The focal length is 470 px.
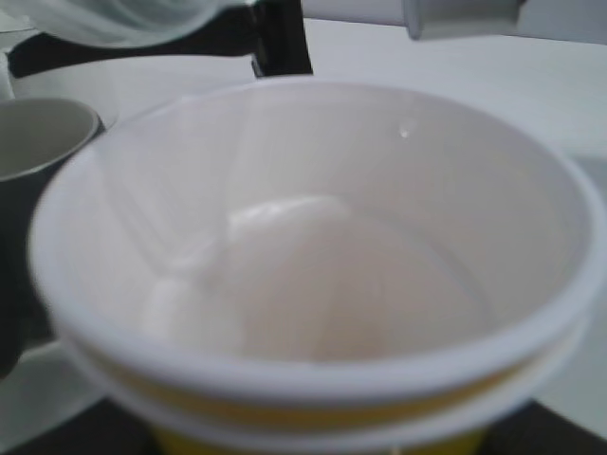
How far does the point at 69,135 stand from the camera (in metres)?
0.218

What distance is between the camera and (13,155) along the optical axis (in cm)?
21.9

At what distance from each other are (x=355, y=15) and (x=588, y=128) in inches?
12.60

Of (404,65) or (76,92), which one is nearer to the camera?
(76,92)

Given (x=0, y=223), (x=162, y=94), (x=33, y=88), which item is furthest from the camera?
(x=162, y=94)

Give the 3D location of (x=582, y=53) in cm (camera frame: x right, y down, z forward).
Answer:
(27.3, -15.5, 46.0)

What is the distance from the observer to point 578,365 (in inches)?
7.59

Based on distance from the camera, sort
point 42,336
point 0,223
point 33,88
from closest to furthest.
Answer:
point 0,223, point 42,336, point 33,88

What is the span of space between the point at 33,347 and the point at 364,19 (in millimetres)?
506

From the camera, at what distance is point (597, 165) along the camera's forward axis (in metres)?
0.307

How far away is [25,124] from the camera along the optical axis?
21.9cm

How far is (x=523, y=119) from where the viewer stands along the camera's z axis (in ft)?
1.174

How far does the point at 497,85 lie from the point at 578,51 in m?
0.129

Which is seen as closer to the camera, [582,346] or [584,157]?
[582,346]

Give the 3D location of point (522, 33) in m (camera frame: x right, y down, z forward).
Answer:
(0.236, -0.193, 0.509)

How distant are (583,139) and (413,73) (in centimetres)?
15.7

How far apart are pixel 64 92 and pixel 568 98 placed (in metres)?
0.388

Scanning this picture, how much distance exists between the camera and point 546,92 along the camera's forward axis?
39.4 centimetres

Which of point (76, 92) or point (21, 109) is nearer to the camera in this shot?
point (21, 109)

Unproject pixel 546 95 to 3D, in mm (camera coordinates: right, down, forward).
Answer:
(201, -96, 389)

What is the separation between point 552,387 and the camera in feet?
0.607

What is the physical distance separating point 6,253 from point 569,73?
45.1 centimetres

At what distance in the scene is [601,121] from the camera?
0.354 m
